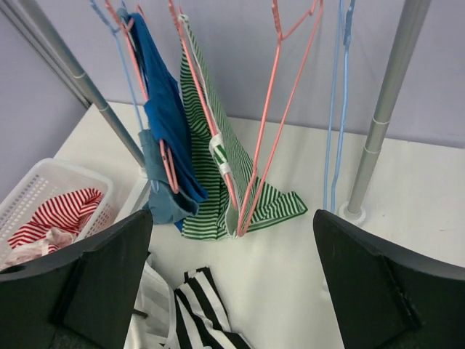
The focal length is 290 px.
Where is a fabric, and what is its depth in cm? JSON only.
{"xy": [187, 318], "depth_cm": 54.1}
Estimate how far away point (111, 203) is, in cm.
67.0
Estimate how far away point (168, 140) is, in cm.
39.3
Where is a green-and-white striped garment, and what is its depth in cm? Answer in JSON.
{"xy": [215, 221], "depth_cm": 64.2}
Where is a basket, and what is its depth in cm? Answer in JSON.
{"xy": [52, 177], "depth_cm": 75.2}
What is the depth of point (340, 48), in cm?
55.1
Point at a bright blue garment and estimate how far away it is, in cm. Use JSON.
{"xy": [163, 107], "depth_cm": 43.1}
